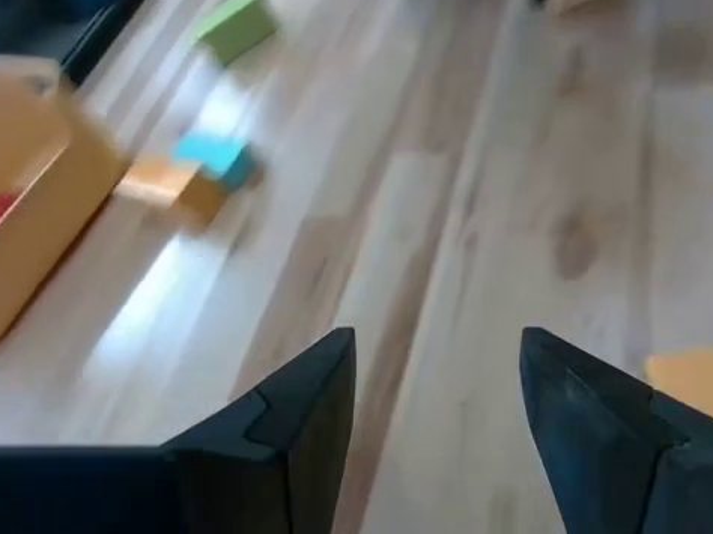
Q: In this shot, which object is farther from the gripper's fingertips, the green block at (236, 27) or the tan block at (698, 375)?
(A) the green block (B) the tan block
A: A
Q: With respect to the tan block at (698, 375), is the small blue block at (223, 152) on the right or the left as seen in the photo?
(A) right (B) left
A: B
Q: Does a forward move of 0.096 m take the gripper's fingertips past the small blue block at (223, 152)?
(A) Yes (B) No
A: B
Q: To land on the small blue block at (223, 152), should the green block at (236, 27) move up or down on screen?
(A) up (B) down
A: B
